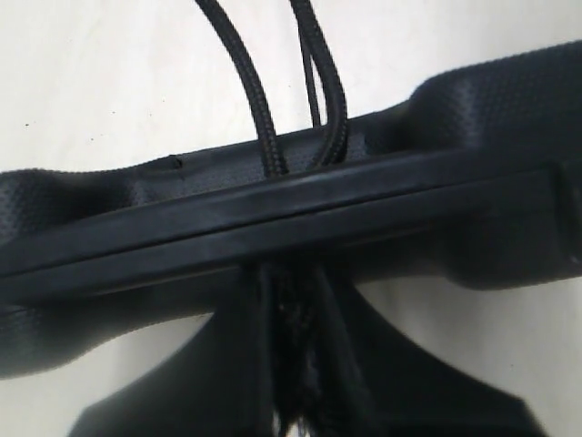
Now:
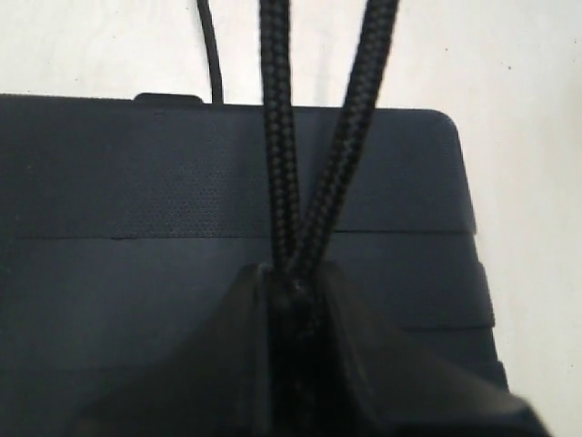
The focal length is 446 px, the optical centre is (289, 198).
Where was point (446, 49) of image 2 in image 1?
hidden
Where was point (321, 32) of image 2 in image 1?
[397, 77]
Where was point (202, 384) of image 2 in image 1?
on the gripper
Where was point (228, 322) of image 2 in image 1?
on the gripper
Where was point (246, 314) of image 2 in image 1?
on the gripper
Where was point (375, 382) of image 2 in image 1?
on the gripper
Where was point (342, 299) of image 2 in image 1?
on the gripper
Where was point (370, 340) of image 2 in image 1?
on the gripper
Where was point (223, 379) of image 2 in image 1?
on the gripper
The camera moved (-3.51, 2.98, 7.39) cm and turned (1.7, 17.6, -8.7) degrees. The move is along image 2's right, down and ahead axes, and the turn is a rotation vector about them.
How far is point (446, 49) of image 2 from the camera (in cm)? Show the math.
Match in image 1: hidden, so can't triangulate
Estimated depth ≈ 30.5 cm
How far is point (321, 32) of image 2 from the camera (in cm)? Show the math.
Match in image 1: (397, 77)
Lens distortion: small
With the camera's turn undone = (397, 77) rotated by (-1.7, -17.6, 8.7) degrees = (273, 101)
Shift in y = 101 − 32 = 69 px
Pixels from centre = 101 − 198 = -97 px
Depth = (focal length × move down − pixels from centre × move ahead) / shift = (446 × 2.98 − (-97) × 7.39) / 69 = (1329.08 − (-716.83)) / 69 = 2045.91 / 69 = 29.7 cm
